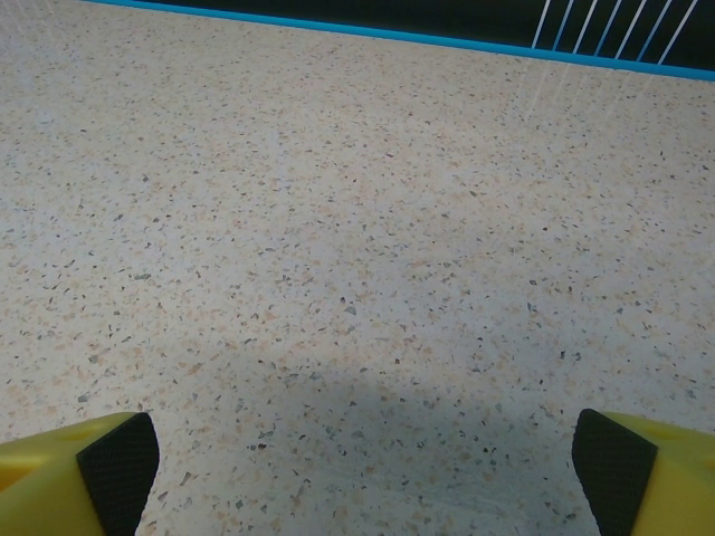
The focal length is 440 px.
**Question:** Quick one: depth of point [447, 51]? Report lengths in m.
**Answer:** 0.36 metres

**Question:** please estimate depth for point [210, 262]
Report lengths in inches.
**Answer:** 8 inches

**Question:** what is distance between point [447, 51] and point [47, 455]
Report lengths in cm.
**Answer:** 38 centimetres

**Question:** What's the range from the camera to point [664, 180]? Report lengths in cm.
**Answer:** 27 centimetres

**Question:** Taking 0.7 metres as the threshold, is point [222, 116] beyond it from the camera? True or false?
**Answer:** False

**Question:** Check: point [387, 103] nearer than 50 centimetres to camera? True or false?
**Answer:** True

